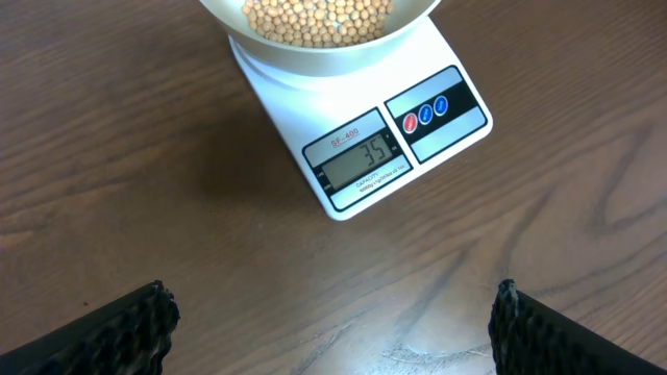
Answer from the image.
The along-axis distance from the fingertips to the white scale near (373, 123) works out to 181mm.
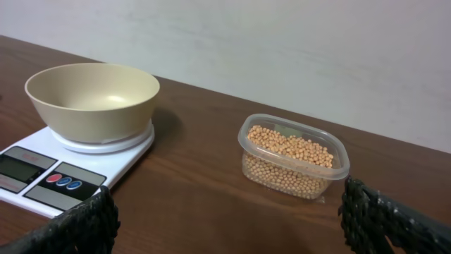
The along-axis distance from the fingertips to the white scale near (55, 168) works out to 163mm.
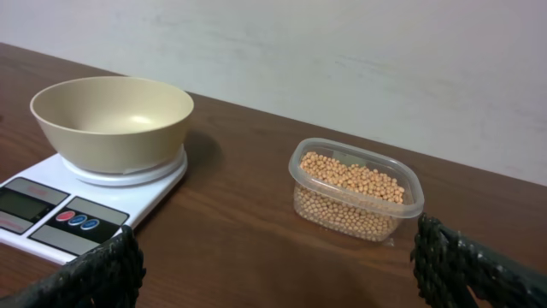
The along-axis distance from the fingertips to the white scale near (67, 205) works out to 163mm.
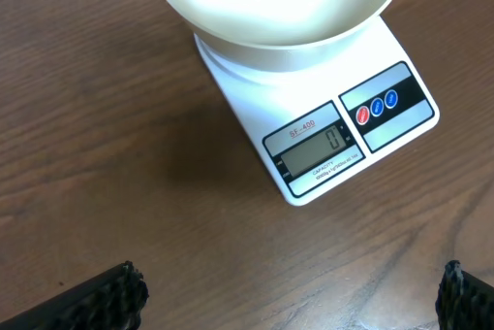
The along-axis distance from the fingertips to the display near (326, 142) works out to 170mm.
